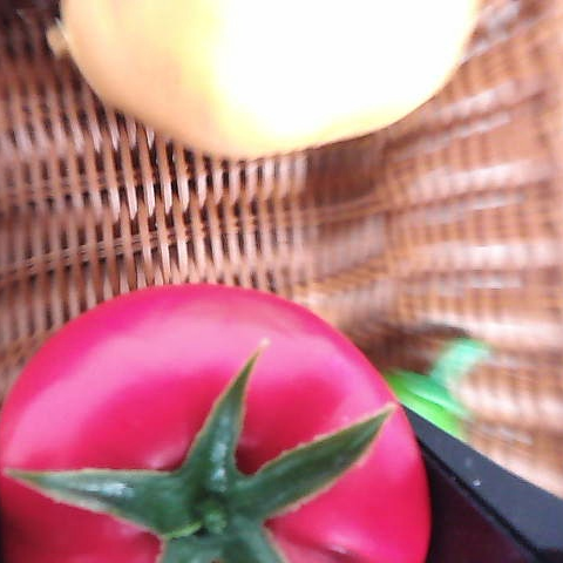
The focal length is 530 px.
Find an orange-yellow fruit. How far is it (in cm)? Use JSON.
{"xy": [232, 76], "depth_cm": 11.1}
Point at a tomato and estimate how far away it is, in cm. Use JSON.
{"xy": [119, 393], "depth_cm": 7.2}
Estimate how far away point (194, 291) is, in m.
0.09
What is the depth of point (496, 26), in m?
0.13
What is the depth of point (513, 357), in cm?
14.3
